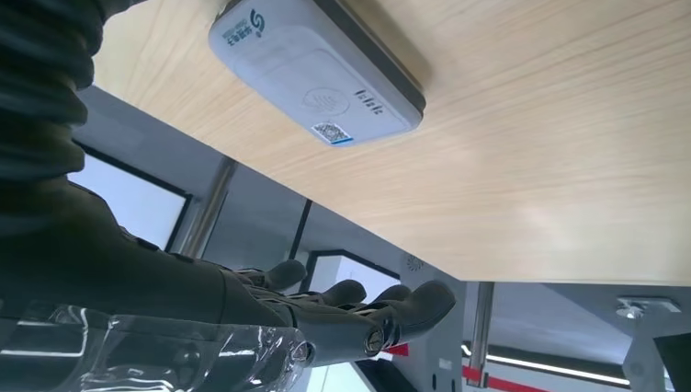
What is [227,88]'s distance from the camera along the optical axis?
1.059 feet

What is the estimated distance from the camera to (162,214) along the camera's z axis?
2.720 meters

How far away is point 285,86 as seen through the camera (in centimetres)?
25.0

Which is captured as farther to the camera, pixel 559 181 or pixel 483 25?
pixel 559 181

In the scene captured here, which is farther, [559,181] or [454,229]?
[454,229]

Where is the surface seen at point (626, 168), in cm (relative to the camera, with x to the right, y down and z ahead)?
(21.0, -2.0, 28.9)

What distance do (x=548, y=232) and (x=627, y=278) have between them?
15.7 centimetres

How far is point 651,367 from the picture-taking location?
271.5 centimetres

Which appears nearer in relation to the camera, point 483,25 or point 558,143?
point 483,25

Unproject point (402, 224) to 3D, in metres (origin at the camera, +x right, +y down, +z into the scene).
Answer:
(0.072, 0.037, 0.506)

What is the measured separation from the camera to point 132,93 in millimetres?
364

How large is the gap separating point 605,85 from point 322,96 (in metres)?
0.167

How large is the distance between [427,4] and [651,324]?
11.974 feet

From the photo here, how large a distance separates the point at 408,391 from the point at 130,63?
1.218 m

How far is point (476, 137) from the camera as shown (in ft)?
0.985

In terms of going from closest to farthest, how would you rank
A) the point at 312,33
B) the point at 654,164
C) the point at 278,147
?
the point at 312,33 < the point at 654,164 < the point at 278,147

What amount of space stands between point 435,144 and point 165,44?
0.218 m

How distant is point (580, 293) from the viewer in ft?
10.292

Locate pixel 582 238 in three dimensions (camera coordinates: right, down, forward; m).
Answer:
(0.252, 0.045, 0.413)

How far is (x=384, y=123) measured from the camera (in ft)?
0.852

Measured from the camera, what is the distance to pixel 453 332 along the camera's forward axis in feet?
4.567

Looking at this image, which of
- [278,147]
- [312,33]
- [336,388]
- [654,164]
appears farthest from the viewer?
[336,388]

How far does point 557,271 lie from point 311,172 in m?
0.353
